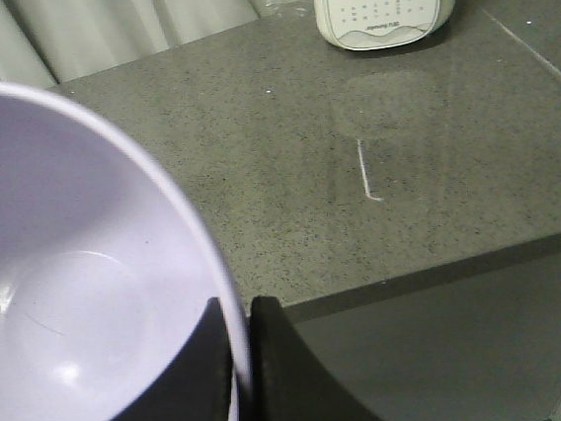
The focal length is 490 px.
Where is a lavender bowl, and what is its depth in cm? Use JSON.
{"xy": [47, 295], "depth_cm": 16.6}
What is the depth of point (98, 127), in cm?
12.1
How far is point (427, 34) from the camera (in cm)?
70.8
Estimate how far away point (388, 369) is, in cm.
67.4
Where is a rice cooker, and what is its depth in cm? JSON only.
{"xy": [383, 14], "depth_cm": 69.1}
